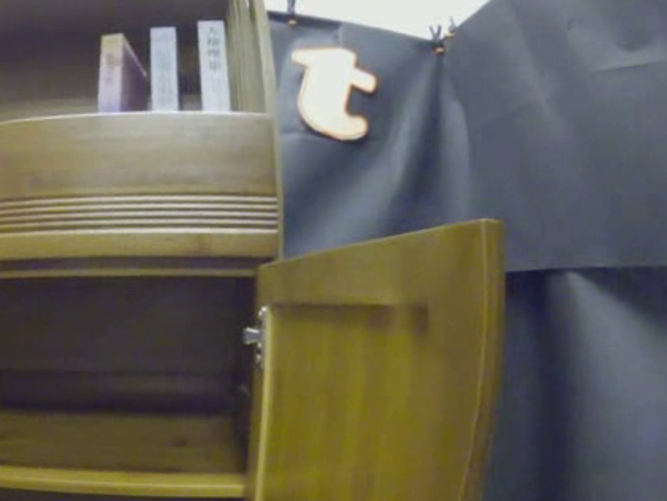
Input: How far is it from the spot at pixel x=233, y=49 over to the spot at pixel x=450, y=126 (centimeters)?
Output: About 59.8 centimeters
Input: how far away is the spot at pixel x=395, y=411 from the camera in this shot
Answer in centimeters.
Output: About 20.9 centimeters
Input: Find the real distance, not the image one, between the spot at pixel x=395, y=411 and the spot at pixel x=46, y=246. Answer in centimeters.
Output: About 31.4 centimeters
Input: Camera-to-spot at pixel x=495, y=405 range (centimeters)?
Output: About 16.4 centimeters
